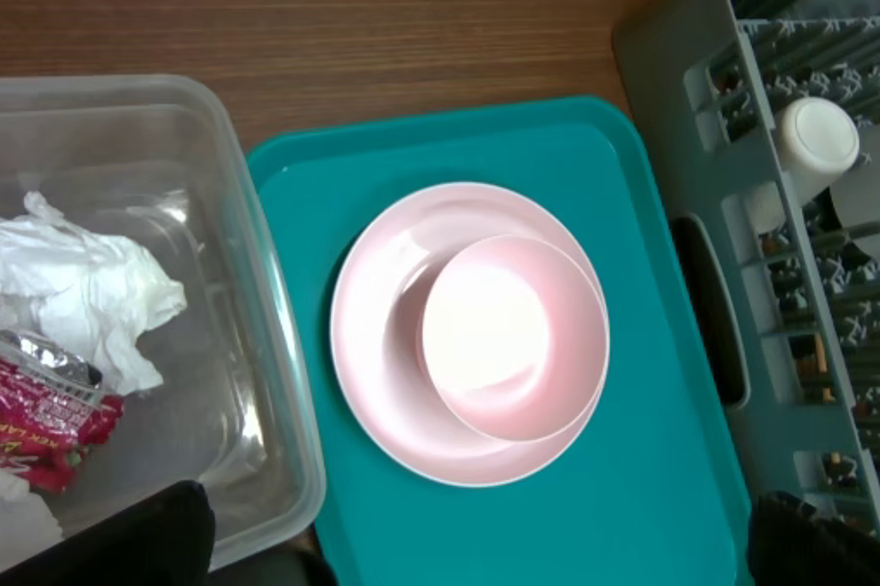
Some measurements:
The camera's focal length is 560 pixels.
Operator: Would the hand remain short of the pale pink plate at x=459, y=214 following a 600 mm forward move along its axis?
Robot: No
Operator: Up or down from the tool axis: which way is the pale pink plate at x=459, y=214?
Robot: Down
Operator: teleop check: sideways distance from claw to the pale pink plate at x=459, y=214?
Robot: 15 mm to the left
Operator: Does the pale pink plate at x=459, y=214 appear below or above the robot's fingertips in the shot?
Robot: Above
